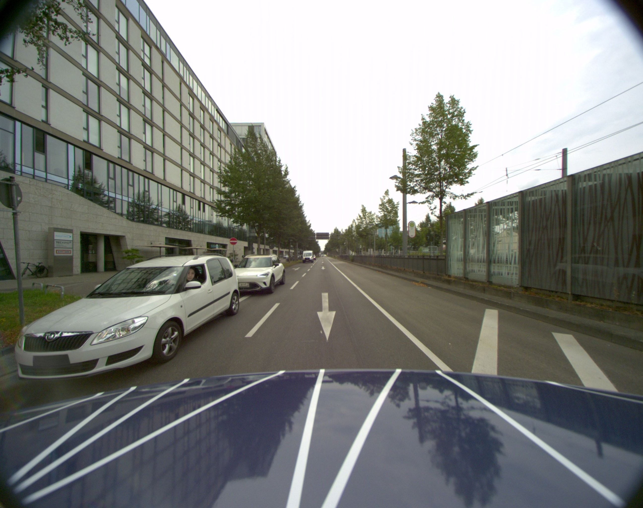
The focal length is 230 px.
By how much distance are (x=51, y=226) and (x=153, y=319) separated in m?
20.9

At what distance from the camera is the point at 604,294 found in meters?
4.32

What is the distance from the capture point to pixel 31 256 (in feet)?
48.0

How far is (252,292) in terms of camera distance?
8743 millimetres

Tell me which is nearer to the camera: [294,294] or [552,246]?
[552,246]

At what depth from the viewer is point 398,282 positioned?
12.4 m

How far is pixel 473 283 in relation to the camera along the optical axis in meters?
8.59

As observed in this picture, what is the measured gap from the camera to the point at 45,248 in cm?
1540

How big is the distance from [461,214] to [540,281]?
150 inches

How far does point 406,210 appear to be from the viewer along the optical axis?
1576cm

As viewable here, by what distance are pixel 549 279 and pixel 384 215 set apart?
1443 cm

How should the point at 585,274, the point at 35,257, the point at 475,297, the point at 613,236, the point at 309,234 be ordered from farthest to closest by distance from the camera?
the point at 309,234
the point at 35,257
the point at 475,297
the point at 585,274
the point at 613,236

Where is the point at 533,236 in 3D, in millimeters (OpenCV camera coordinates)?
(5397, -511, 5780)

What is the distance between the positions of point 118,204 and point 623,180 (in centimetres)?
3175

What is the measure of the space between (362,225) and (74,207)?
27.6 m

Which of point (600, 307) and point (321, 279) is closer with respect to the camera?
point (600, 307)

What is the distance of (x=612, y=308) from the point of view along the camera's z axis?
426cm

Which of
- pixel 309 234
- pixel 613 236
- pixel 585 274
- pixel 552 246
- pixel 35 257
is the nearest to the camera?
pixel 613 236

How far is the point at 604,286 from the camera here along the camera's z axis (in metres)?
4.34

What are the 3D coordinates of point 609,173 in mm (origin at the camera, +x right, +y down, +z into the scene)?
(5349, -1552, 4205)

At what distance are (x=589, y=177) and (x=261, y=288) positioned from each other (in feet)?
29.9

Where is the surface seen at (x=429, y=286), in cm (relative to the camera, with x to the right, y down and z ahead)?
(468, 130, 986)

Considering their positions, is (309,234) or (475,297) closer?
(475,297)
